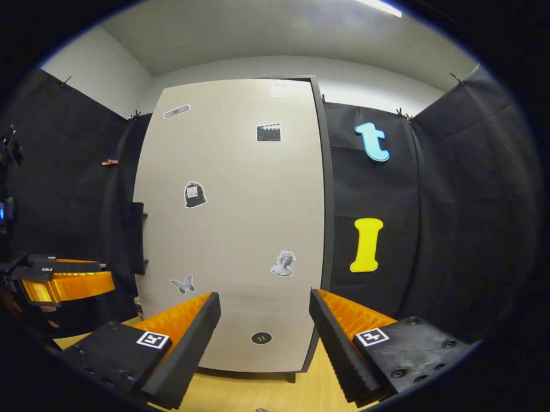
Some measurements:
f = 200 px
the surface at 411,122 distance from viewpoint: 88.7 centimeters
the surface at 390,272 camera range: 75.9 centimeters
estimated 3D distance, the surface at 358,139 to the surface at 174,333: 107.9 centimeters
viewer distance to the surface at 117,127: 76.2 centimeters
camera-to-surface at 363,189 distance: 85.1 centimeters
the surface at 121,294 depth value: 62.0 centimeters
